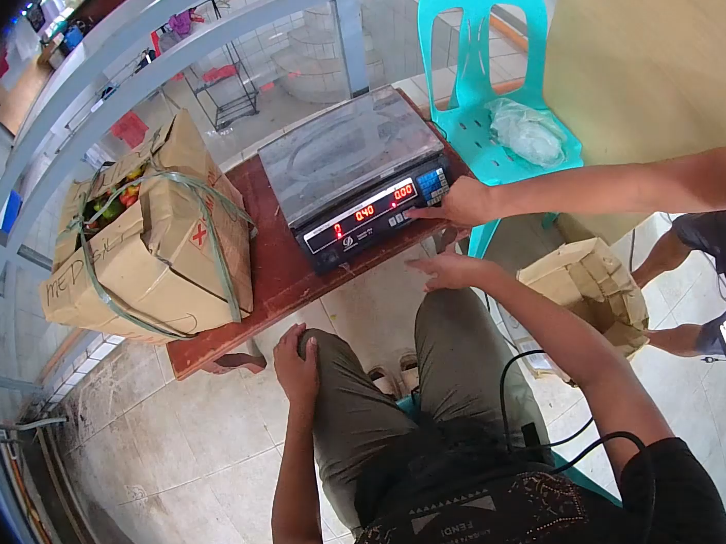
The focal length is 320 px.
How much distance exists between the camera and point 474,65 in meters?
0.715

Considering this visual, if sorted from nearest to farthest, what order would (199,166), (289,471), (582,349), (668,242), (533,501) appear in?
(533,501), (582,349), (289,471), (199,166), (668,242)

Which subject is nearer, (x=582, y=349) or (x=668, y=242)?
(x=582, y=349)

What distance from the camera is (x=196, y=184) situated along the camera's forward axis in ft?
1.437

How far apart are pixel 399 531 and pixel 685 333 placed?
35.17 inches

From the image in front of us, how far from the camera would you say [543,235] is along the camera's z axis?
3.428 feet

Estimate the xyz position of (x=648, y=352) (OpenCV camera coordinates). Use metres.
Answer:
(1.129, 0.332, 0.857)

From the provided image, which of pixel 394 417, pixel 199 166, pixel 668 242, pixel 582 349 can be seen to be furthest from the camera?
pixel 668 242

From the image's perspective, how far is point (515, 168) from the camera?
2.343 feet

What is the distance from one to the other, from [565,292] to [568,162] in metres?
0.492

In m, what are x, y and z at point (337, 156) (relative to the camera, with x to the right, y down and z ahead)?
(-0.058, -0.234, 0.615)

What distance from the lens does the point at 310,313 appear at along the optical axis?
1.096 m

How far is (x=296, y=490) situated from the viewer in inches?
14.61

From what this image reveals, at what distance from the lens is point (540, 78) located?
0.697 metres

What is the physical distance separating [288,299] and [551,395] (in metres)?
0.882

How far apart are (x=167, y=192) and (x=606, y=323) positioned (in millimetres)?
1222

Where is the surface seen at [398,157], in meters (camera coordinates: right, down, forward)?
(0.063, -0.225, 0.592)

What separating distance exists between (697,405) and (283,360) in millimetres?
1628

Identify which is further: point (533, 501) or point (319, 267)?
point (319, 267)

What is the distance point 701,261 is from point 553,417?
3.697 feet

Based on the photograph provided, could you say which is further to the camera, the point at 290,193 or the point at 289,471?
the point at 290,193

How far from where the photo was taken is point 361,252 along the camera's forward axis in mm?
642

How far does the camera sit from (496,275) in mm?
403
